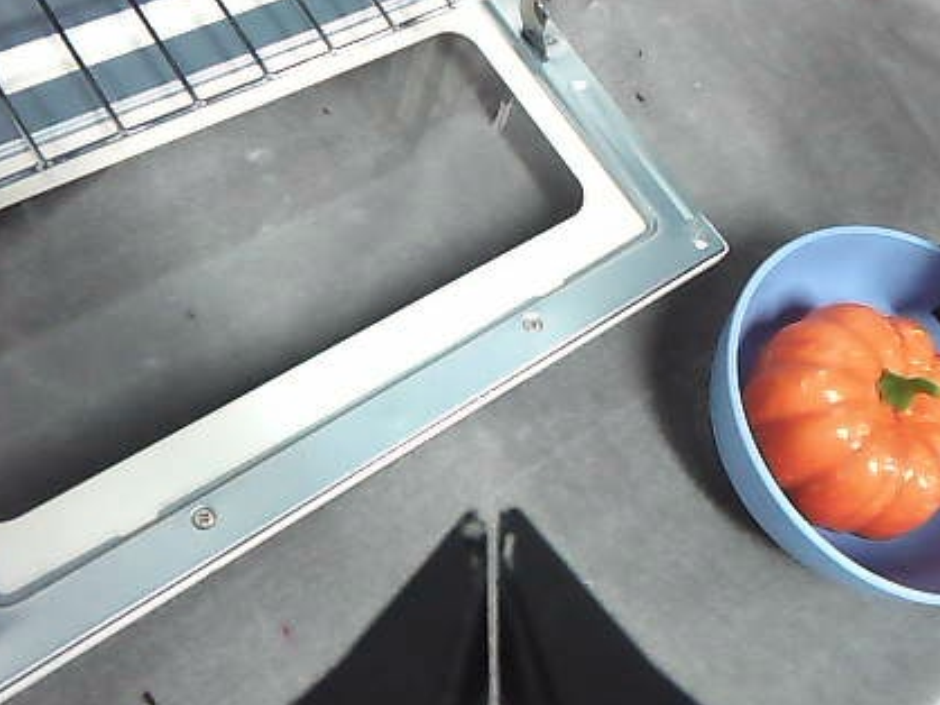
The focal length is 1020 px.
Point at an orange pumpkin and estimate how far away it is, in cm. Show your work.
Location: (869, 432)
Opposite edges: (793, 324), (936, 511)
Span in the image = sqrt((936 - 793)^2 + (511 - 324)^2) = 235 px
True span ≈ 7.7 cm
Distance from the camera = focal length * true span / span in the image = 1020 * 7.7 / 235 = 33.4 cm
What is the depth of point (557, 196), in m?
0.416
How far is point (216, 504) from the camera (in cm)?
29.0
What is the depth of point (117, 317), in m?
0.346
